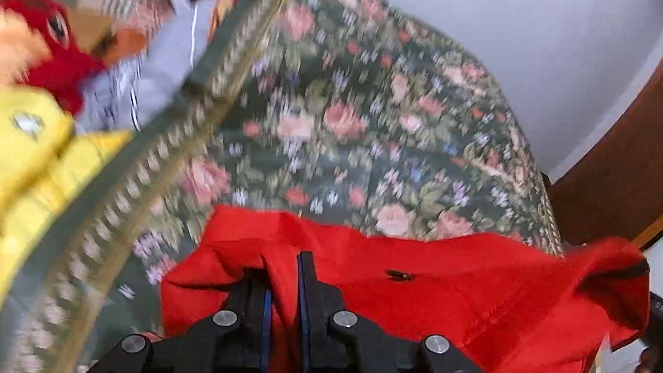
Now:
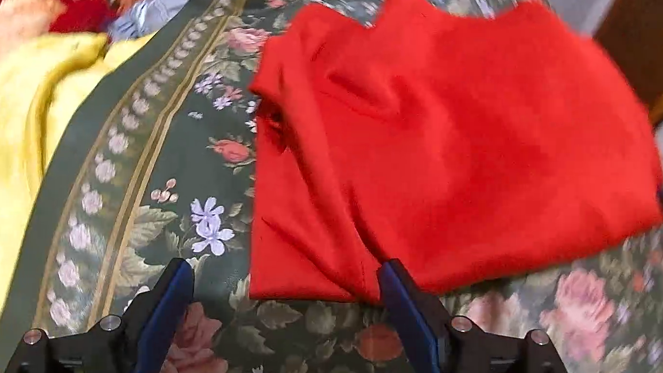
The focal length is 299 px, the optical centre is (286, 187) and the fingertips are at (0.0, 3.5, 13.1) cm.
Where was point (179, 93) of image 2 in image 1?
[117, 254]
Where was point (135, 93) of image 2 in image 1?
[73, 252]
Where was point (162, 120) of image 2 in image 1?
[95, 293]
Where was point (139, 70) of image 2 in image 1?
[85, 214]
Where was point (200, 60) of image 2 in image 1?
[150, 205]
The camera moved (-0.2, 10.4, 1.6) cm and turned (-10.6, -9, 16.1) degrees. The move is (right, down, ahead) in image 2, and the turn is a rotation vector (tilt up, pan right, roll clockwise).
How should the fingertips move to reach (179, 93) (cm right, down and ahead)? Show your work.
Match in image 1: (117, 254)
Lens distortion: too large to triangulate
Depth: about 19.0 cm
Right of the camera: about -7.4 cm
Down from the camera: about -6.5 cm
From the fingertips = (right, down, depth) - fingertips = (-7.4, -6.5, 19.0) - (0.0, 3.5, 13.1) = (-7.4, -10.0, 5.9) cm
Would closing now pinch that exact spot? no
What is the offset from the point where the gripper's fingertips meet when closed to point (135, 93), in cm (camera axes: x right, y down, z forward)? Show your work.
Match in image 1: (73, 252)
Lens distortion: too large to triangulate
Depth: about 16.6 cm
Right of the camera: about -9.6 cm
Down from the camera: about -6.0 cm
From the fingertips = (right, down, depth) - fingertips = (-9.6, -6.0, 16.6) - (0.0, 3.5, 13.1) = (-9.6, -9.5, 3.5) cm
Would closing now pinch that exact spot? no
